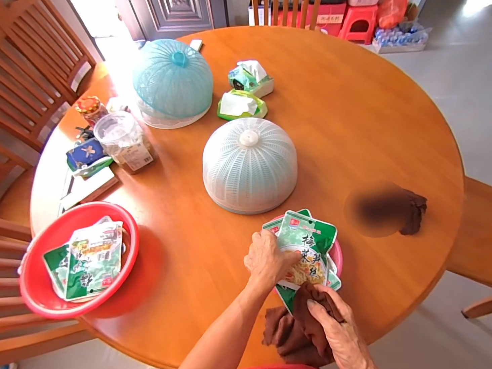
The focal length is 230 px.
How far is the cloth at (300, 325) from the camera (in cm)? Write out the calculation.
Opposite edges: (306, 282), (305, 364)
Actual size ≈ 14.4 cm
Apparent size = √((306 - 305)² + (364 - 282)²) = 82 px
Depth = focal length · actual size / apparent size = 230 · 14.4 / 82 = 40.4 cm
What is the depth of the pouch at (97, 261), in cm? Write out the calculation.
Opposite edges: (97, 223), (91, 299)
Actual size ≈ 16.6 cm
Apparent size = √((97 - 91)² + (299 - 223)²) = 76 px
Depth = focal length · actual size / apparent size = 230 · 16.6 / 76 = 50.2 cm
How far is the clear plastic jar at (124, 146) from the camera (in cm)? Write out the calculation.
Opposite edges: (107, 114), (141, 168)
Actual size ≈ 17.6 cm
Apparent size = √((141 - 107)² + (168 - 114)²) = 64 px
Depth = focal length · actual size / apparent size = 230 · 17.6 / 64 = 63.3 cm
